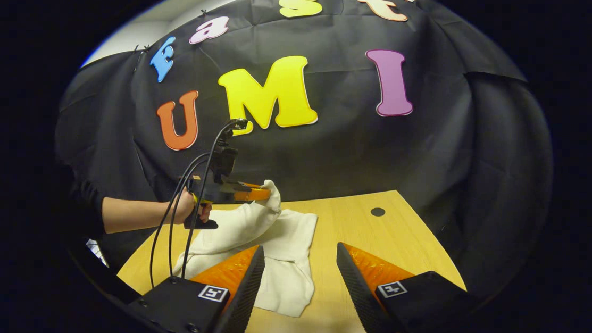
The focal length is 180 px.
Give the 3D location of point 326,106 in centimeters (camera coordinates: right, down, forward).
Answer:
(10.3, -23.6, 54.6)

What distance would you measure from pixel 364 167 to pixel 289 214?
1.165 ft

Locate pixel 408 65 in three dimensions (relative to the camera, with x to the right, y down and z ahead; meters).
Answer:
(0.420, -0.445, 0.425)

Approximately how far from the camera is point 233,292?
2.70 inches

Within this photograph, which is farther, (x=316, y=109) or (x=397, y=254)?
(x=316, y=109)

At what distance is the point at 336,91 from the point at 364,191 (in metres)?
0.46

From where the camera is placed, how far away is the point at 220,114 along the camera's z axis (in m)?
0.61

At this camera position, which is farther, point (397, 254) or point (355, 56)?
point (355, 56)

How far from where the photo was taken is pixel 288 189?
707mm

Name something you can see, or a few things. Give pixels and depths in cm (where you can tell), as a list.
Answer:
- cream knit garment [287, 250]: 41.5 cm
- wooden table [361, 234]: 45.2 cm
- sleeve [239, 223]

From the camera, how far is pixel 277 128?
23.80 inches

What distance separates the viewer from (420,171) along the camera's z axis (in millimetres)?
570

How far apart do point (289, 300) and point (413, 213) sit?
0.51 meters

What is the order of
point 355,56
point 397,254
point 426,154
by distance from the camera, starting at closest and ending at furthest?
point 397,254 → point 355,56 → point 426,154

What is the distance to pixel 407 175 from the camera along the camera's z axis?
1.973 ft

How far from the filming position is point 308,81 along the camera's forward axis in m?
0.52

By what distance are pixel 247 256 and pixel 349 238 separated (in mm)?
412

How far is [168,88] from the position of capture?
593 millimetres
